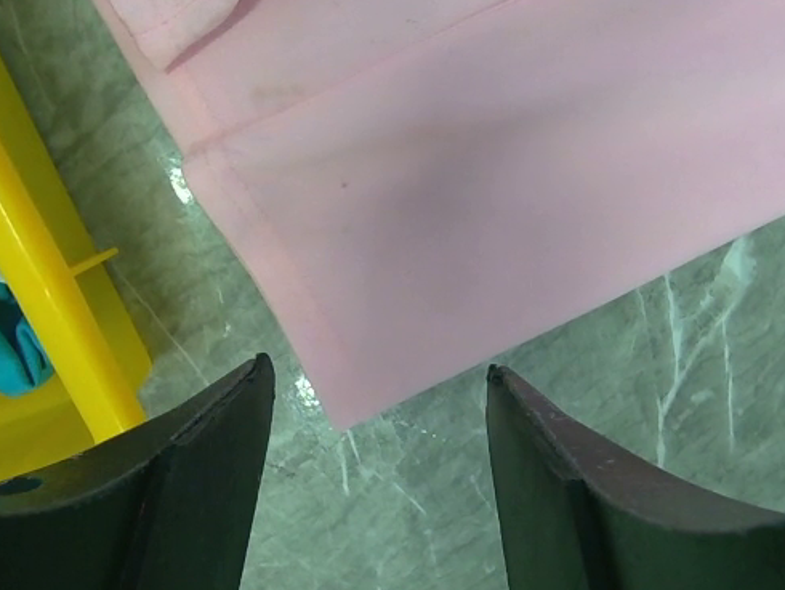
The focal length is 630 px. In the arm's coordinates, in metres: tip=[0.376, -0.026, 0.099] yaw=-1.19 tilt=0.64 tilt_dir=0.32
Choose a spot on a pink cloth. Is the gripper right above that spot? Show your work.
Pink cloth: at (457, 127)
Spot straight below the gripper: (380, 294)
Gap right in the picture ≈ 0.026 m
Gap up in the picture ≈ 0.061 m
Picture right, in the arm's axes = (cos(yaw), sin(yaw)) = (cos(-1.19), sin(-1.19)) = (0.372, -0.928)
Picture up, in the arm's axes = (-sin(yaw), cos(yaw)) = (0.928, 0.372)
Move = gap right × picture right + gap up × picture up = 0.026 × (0.372, -0.928) + 0.061 × (0.928, 0.372) = (0.066, -0.001) m
Goal = tip + move = (0.376, -0.026) + (0.066, -0.001) = (0.442, -0.027) m
Length of the move = √(0.066² + (-0.001)²) = 0.066 m
Lined up (within 0.02 m)? 0.066 ≥ 0.02, so no
